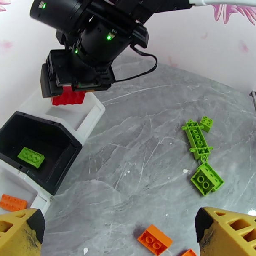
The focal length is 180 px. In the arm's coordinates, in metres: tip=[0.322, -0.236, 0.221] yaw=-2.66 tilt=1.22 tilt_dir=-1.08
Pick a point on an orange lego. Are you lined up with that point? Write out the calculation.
Orange lego: pixel (13, 203)
Where the gripper would land if lowered vertically: (125, 249)
Error right in the image ≈ -0.220 m
Error up in the image ≈ 0.063 m
Image right, in the arm's axes = (cos(yaw), sin(yaw)) = (cos(-2.66), sin(-2.66)) = (-0.886, -0.463)
Image up, in the arm's axes = (-sin(yaw), cos(yaw)) = (0.463, -0.886)
Move = error right × image right + error up × image up = -0.220 × (-0.886, -0.463) + 0.063 × (0.463, -0.886) = (0.224, 0.046) m
Target = tip + move = (0.322, -0.236) + (0.224, 0.046) = (0.546, -0.190) m
Length of the move = √(0.224² + 0.046²) = 0.229 m
Lined up (within 0.02 m)? 0.229 ≥ 0.02, so no
